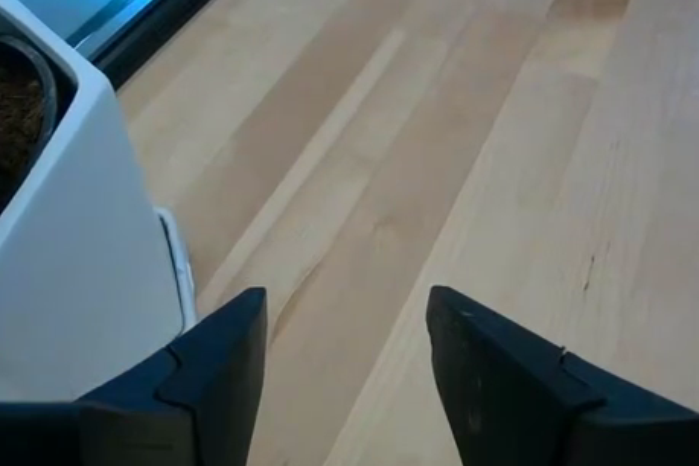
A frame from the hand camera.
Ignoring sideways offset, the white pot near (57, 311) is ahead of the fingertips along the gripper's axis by 1.0 inches.
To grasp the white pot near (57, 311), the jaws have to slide left.
